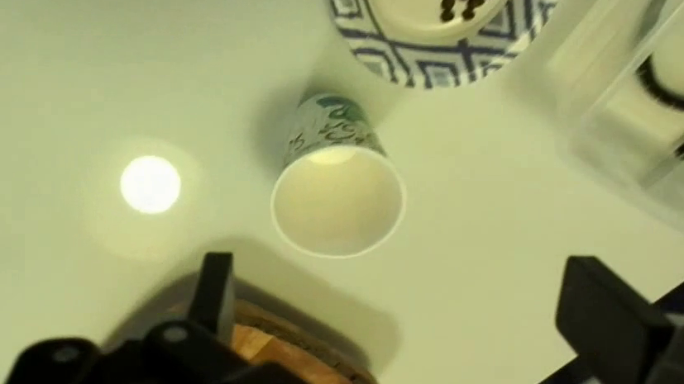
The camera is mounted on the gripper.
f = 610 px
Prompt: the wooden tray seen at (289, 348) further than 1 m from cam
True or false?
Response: False

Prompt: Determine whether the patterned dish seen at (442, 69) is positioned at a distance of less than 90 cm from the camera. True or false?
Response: True

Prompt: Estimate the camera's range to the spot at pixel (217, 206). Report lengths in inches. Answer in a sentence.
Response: The z-distance from the camera to the spot at pixel (217, 206) is 20.7 in.

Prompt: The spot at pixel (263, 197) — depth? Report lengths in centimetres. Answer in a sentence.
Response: The spot at pixel (263, 197) sits 52.5 cm from the camera.

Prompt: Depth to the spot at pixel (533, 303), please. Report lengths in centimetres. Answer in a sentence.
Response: Measured from the camera, the spot at pixel (533, 303) is 61.5 cm away.

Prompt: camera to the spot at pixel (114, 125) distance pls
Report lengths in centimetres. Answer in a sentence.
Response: Looking through the camera, the spot at pixel (114, 125) is about 47.6 cm away.

